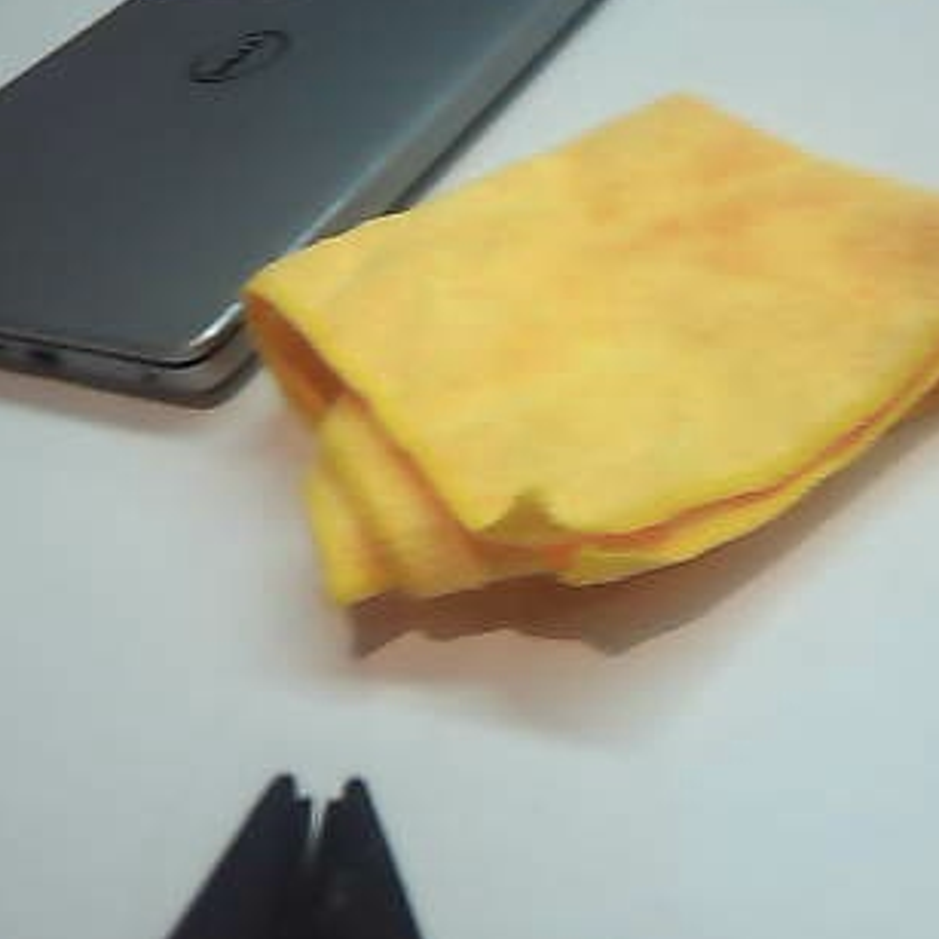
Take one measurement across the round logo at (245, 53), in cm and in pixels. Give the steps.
True size ≈ 4.0 cm
Endpoints: (190, 77), (286, 37)
Size in the image = √((286 - 190)² + (77 - 37)²) = 104 px
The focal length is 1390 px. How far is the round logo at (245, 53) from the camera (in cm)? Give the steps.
Distance from the camera = focal length × true size / size in the image = 1390 × 4.0 / 104 = 53.5 cm
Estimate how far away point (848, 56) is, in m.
0.444
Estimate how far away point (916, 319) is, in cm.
30.1
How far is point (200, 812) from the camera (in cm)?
27.2
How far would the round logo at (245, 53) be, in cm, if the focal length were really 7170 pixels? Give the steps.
Distance from the camera = focal length × true size / size in the image = 7170 × 4.0 / 104 = 275.8 cm
